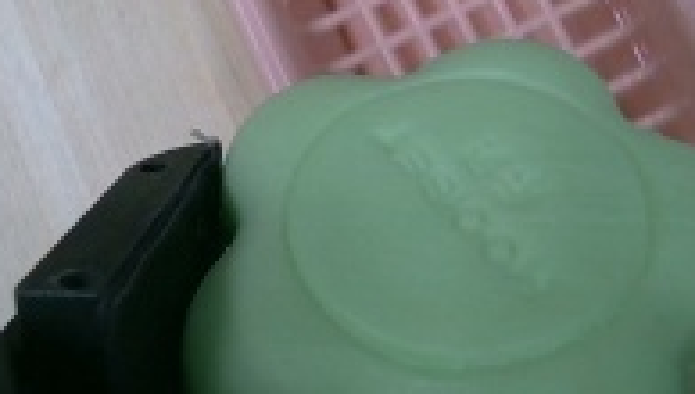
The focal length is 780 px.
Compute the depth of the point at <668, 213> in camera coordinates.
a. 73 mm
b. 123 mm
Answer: a
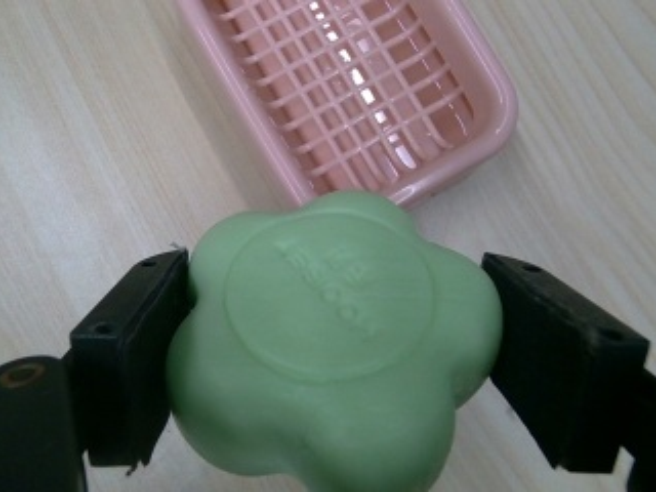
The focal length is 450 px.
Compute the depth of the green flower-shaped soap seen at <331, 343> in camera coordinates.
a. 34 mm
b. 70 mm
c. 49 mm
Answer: b
